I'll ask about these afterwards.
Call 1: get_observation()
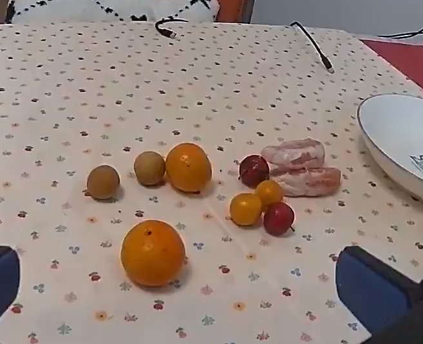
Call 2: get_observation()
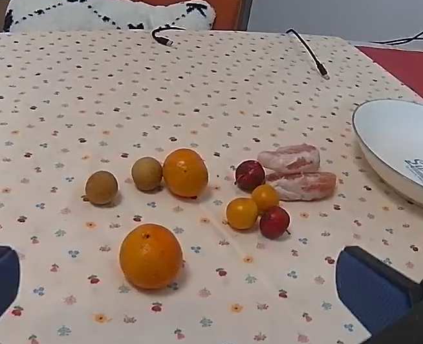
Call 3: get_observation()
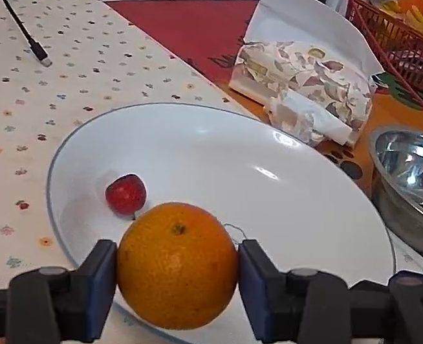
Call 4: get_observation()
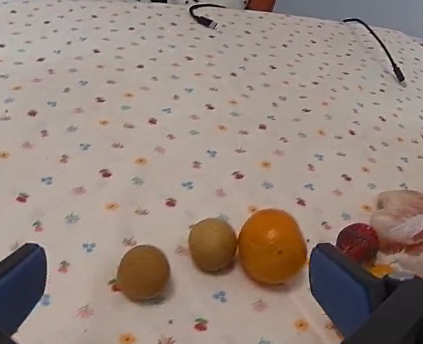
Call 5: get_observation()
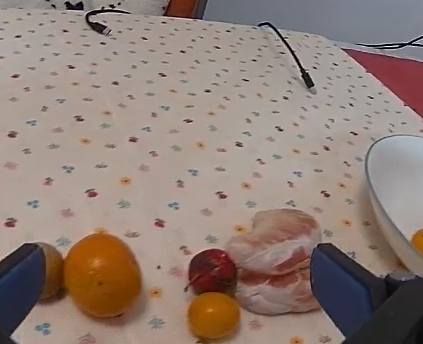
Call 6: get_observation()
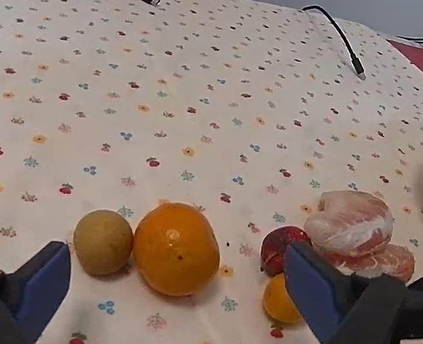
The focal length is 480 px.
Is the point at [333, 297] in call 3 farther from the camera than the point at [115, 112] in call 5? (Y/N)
N
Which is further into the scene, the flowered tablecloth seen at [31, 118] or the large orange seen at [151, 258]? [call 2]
the flowered tablecloth
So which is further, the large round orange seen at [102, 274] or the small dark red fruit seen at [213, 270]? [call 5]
the small dark red fruit
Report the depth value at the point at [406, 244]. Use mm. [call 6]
about 293 millimeters
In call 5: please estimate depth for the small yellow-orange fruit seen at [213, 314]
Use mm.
about 225 millimeters
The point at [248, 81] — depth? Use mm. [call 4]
about 449 millimeters
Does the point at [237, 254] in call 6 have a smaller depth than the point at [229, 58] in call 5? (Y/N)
Y
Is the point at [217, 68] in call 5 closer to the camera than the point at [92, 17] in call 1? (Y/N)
Y
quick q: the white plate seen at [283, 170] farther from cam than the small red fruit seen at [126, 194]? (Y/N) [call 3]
Y
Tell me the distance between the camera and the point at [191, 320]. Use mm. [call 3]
about 140 millimeters
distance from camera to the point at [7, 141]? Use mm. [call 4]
about 299 millimeters
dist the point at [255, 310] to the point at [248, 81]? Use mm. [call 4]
about 260 millimeters
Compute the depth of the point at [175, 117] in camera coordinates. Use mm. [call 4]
about 367 millimeters
